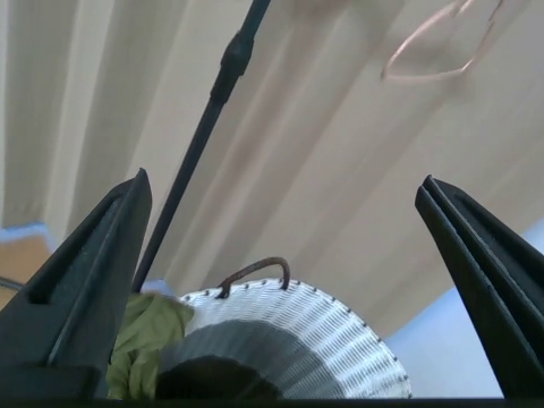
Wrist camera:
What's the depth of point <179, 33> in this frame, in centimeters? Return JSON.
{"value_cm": 68.8}
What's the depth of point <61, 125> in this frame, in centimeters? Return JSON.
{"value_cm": 82.0}
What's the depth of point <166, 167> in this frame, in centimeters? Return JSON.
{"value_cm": 82.7}
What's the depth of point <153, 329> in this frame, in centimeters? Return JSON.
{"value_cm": 45.0}
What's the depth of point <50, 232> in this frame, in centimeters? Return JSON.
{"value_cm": 99.6}
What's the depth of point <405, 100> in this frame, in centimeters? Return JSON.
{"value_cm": 71.1}
